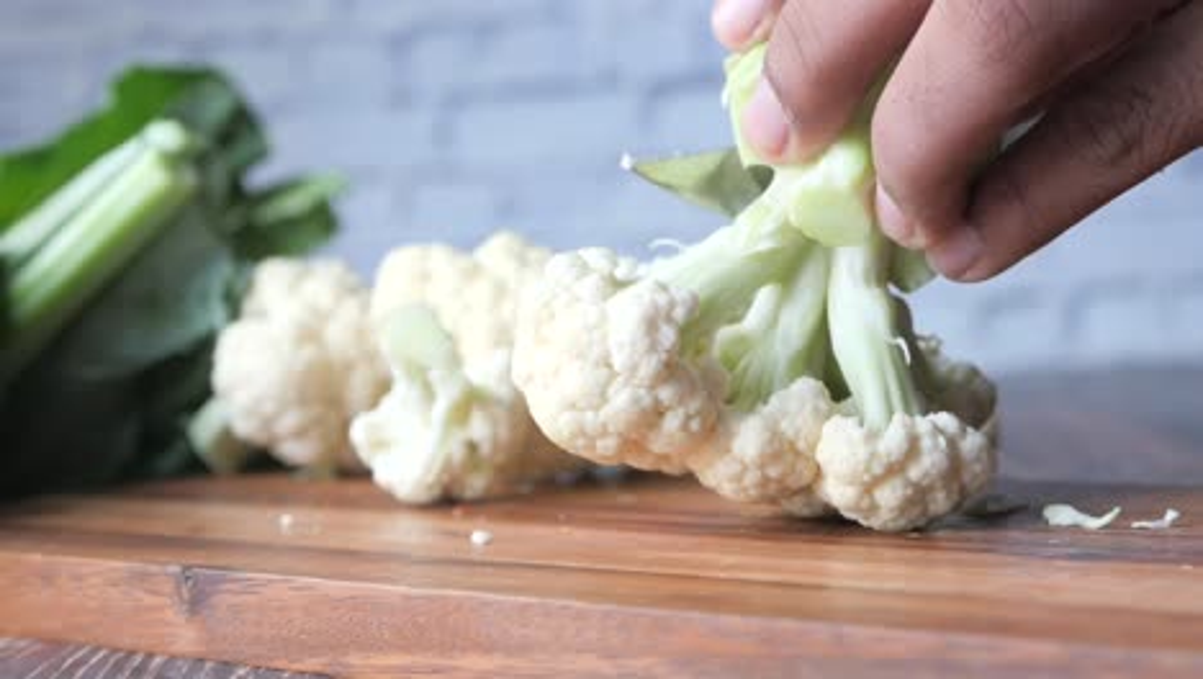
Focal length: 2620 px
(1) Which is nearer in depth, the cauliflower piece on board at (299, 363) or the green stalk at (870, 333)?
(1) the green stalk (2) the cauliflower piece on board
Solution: (1) the green stalk
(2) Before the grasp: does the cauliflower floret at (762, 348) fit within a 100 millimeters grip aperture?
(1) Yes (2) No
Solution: (1) Yes
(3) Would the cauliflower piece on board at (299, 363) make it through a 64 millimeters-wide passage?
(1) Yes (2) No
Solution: (1) Yes
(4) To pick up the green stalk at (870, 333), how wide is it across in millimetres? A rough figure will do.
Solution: 12 millimeters
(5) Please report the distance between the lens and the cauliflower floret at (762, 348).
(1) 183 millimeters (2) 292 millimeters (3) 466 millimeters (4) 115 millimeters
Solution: (3) 466 millimeters
